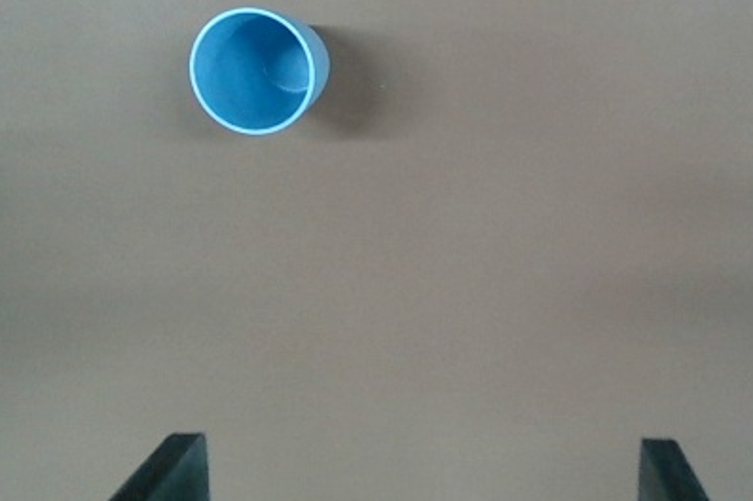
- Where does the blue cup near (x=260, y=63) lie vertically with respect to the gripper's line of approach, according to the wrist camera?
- up 10.8 cm
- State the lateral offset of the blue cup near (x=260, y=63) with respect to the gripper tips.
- left 14.9 cm
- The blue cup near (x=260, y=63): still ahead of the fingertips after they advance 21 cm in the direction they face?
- yes
